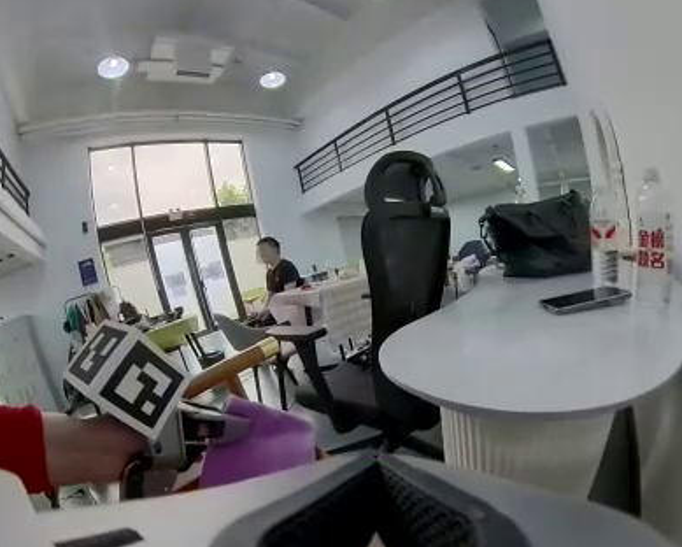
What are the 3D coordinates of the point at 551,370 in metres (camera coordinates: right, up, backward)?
(0.212, -0.091, -0.205)

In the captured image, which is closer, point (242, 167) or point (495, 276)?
point (495, 276)

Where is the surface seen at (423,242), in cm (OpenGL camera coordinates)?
(22.2, 8.8, -71.0)

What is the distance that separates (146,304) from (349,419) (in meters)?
5.536

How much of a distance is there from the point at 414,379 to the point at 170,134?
21.213ft

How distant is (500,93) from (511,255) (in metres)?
4.013

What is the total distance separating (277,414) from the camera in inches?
12.25

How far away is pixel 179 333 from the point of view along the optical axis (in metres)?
2.347

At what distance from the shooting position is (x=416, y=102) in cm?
402.8

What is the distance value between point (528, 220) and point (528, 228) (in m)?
0.034

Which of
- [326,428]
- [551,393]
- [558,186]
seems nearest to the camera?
[551,393]

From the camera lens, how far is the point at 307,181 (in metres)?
6.292

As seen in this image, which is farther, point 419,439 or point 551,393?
point 419,439

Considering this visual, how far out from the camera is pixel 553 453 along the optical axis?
19.7 cm

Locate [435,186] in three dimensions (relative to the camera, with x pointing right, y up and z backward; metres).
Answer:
(0.249, 0.241, -0.691)

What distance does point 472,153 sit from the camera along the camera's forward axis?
3.882m

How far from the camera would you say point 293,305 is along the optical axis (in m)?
1.978

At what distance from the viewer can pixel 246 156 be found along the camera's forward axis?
577.1 centimetres

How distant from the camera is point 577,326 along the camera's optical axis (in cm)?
27.6

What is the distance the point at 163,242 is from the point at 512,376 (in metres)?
6.100

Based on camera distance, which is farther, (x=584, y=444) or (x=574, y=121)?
(x=574, y=121)

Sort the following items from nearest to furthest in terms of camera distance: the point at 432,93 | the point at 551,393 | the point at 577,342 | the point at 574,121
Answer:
the point at 551,393 < the point at 577,342 < the point at 574,121 < the point at 432,93

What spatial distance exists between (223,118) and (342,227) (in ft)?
11.744
